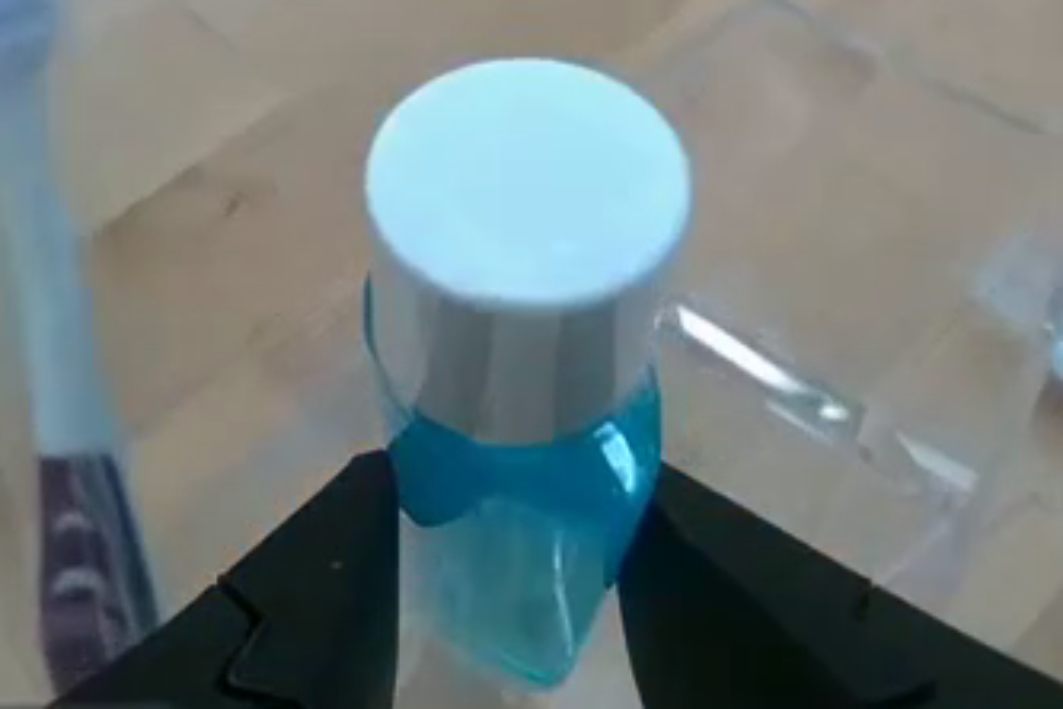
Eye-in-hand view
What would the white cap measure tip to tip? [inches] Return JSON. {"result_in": 1.1}
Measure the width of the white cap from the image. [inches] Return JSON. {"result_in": 0.8}
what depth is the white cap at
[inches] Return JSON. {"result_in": 2.8}
